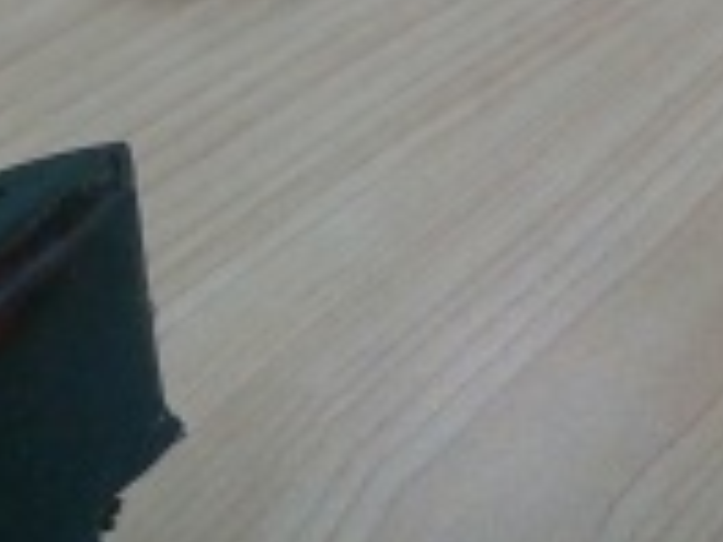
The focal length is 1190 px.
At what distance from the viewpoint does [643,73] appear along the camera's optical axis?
0.656 ft

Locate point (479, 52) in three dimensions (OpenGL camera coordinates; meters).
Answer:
(0.021, 0.038, -0.207)

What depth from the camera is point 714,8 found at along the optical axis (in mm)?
212

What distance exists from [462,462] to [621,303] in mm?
33

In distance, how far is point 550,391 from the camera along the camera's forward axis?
0.511 ft

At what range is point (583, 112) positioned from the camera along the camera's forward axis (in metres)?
0.194

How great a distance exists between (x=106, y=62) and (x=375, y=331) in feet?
0.256

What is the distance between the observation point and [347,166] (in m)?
0.189

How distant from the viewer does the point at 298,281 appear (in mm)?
173

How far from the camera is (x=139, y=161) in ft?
0.637

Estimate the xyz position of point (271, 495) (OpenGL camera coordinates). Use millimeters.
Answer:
(-10, -26, -149)

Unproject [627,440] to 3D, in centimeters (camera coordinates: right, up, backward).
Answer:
(3.4, -2.1, -14.9)

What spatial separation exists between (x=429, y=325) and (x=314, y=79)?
59 millimetres

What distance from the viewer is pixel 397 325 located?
0.166m

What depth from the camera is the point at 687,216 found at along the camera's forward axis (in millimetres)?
175
